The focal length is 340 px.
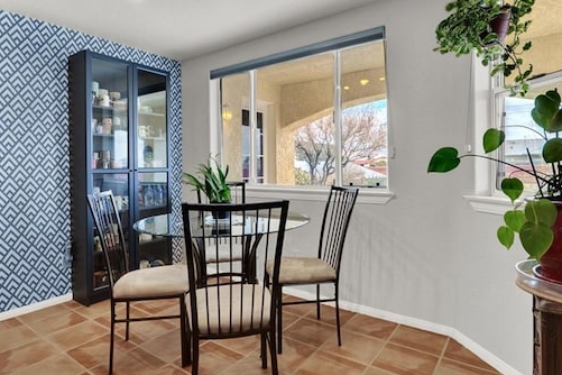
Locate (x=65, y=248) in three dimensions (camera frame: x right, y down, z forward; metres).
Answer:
(-1.86, 0.52, 2.96)

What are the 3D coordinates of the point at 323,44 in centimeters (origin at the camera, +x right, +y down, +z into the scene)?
(35, -117, 275)

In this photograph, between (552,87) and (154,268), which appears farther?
(154,268)

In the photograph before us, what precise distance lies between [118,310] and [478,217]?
107 inches

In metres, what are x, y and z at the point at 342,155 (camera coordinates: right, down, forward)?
(0.51, -0.27, 2.84)

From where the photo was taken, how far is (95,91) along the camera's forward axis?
297 cm

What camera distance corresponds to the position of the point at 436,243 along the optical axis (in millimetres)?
2357

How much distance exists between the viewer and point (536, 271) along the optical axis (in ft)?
3.33

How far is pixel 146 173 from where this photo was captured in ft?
11.1

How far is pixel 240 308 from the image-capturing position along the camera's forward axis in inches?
64.5

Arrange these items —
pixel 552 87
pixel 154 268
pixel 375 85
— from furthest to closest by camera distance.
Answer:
pixel 375 85 → pixel 154 268 → pixel 552 87

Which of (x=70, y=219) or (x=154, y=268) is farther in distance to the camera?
(x=70, y=219)

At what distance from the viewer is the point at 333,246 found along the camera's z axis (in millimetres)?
2579

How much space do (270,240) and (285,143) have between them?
3.08 feet

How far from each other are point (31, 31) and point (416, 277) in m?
3.50

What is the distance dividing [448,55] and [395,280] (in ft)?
5.17

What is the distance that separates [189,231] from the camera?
149 cm

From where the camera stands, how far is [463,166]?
2185 millimetres

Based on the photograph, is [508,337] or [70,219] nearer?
[508,337]

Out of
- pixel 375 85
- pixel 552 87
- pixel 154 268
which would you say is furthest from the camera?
pixel 375 85

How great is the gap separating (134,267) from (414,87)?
2.81m

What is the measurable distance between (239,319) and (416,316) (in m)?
1.46

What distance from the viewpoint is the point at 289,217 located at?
8.39 ft
